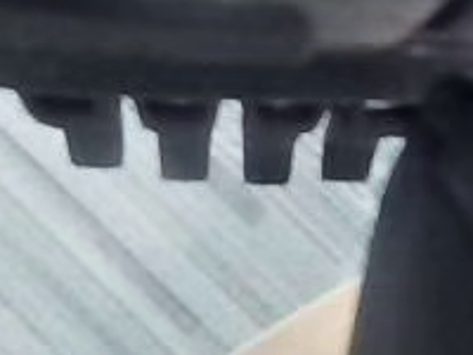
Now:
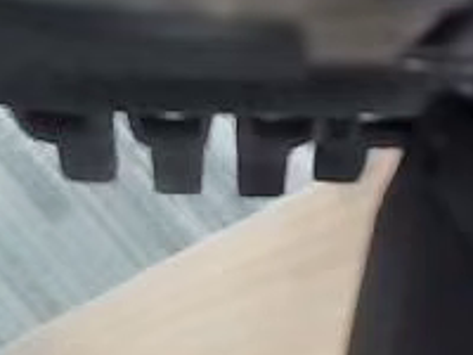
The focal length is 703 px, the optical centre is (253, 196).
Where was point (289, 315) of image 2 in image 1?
out of view
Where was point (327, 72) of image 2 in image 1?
on the gripper
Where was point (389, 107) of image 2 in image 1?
on the gripper
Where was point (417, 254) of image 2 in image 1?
on the gripper
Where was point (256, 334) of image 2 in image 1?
out of view
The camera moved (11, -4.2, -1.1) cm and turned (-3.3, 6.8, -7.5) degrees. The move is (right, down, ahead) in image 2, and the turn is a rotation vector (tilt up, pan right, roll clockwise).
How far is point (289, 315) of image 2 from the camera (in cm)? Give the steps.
In image 1: out of view, so can't triangulate
Depth ≈ 25.4 cm
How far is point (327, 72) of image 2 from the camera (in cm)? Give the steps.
In image 1: it moves with the camera, so can't triangulate
Depth ≈ 6.3 cm
